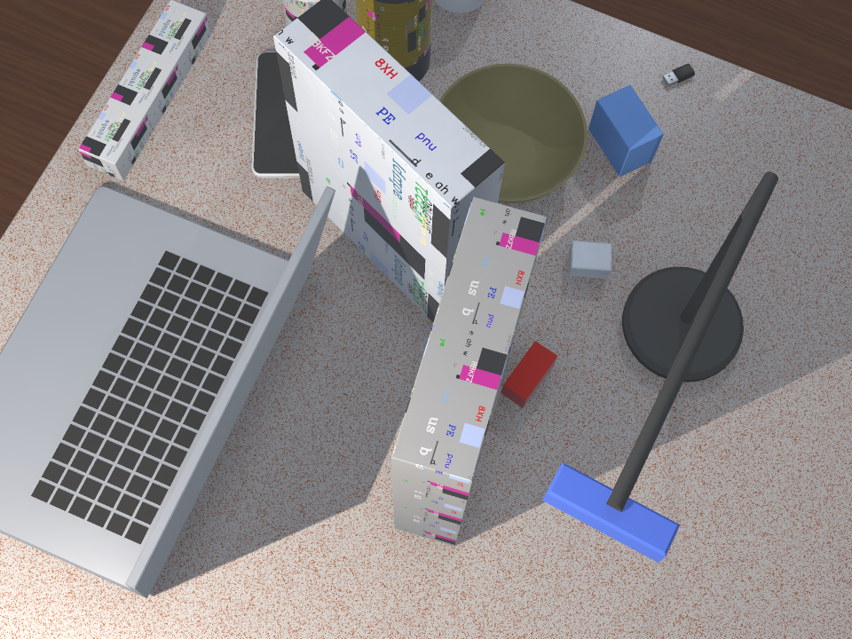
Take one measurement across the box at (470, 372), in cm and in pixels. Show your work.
True size ≈ 5.6 cm
Opposite edges: (423, 359), (500, 381)
Apparent size = √((500 - 423)² + (381 - 359)²) = 80 px
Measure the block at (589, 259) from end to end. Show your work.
True size ≈ 4.1 cm
Opposite edges: (569, 258), (610, 261)
Apparent size = √((610 - 569)² + (261 - 258)²) = 41 px
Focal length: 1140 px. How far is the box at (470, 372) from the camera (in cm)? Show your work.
Depth = focal length × true size / apparent size = 1140 × 5.6 / 80 = 79.8 cm
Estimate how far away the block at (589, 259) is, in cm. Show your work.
Depth = focal length × true size / apparent size = 1140 × 4.1 / 41 = 114.0 cm
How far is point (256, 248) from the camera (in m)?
1.12
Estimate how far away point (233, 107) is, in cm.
118.8
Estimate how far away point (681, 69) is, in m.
1.20
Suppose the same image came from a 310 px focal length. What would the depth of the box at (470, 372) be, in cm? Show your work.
Depth = focal length × true size / apparent size = 310 × 5.6 / 80 = 21.7 cm
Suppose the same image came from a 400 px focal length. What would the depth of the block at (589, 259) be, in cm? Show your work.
Depth = focal length × true size / apparent size = 400 × 4.1 / 41 = 40.0 cm
